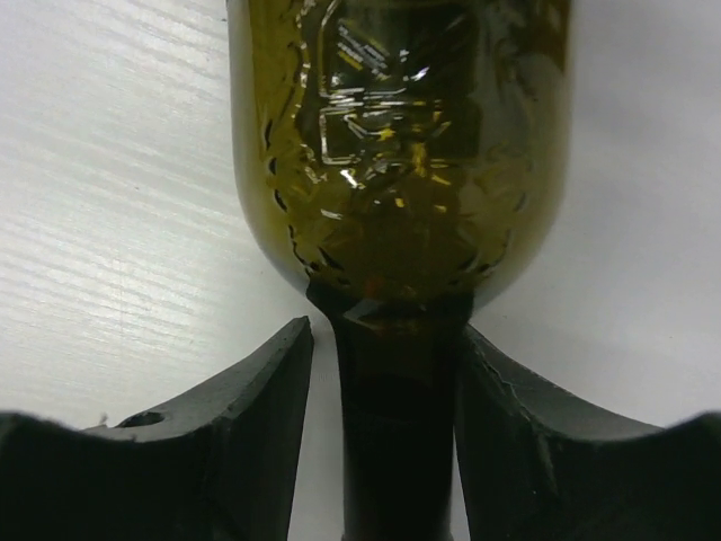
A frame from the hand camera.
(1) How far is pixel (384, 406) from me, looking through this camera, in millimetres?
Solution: 115 mm.
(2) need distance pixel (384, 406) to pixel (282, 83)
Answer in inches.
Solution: 2.9 in.
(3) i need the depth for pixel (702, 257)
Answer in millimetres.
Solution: 179 mm.
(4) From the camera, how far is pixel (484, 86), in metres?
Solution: 0.091 m.
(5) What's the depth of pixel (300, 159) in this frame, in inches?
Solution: 3.7 in.
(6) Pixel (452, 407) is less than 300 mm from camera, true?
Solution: Yep.
